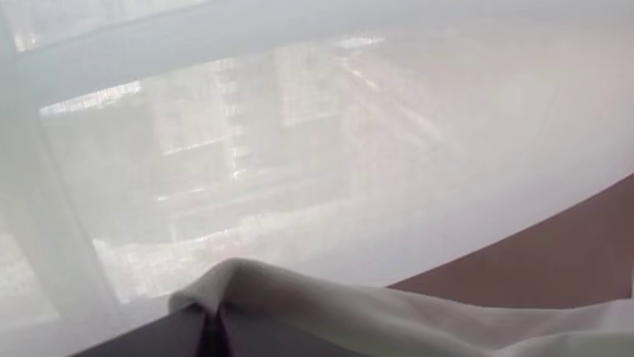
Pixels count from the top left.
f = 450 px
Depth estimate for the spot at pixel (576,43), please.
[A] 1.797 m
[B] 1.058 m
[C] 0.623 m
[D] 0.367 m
[C]
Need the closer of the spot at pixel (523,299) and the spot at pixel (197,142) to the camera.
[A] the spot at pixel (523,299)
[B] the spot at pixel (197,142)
[A]
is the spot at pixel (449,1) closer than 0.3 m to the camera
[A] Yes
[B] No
[B]
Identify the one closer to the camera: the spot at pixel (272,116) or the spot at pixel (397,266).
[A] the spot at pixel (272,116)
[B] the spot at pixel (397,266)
[A]
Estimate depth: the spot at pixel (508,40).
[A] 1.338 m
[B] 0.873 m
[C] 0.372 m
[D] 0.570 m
[D]
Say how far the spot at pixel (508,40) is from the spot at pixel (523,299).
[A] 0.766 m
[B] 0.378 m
[B]
